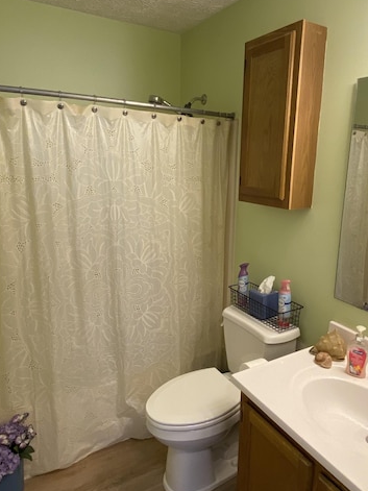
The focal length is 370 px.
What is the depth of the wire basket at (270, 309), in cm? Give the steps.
Edge pixels: (228, 286), (299, 325)
Physical span ≈ 39.0 cm
Apparent span = √((299 - 228)² + (325 - 286)²) = 81 px
Depth = focal length × physical span / apparent span = 370 × 39.0 / 81 = 178.1 cm
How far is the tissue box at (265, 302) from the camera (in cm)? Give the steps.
Edge pixels: (257, 289), (257, 319)
Physical span ≈ 14.4 cm
Apparent span = 319 - 289 = 30 px
Depth = focal length × physical span / apparent span = 370 × 14.4 / 30 = 177.6 cm
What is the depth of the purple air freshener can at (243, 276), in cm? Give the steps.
Edge pixels: (244, 262), (243, 295)
Physical span ≈ 17.0 cm
Apparent span = √((244 - 243)² + (295 - 262)²) = 33 px
Depth = focal length × physical span / apparent span = 370 × 17.0 / 33 = 190.6 cm
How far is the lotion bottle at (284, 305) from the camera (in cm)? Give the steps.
Edge pixels: (284, 279), (284, 326)
Physical span ≈ 22.0 cm
Apparent span = 326 - 279 = 47 px
Depth = focal length × physical span / apparent span = 370 × 22.0 / 47 = 173.2 cm
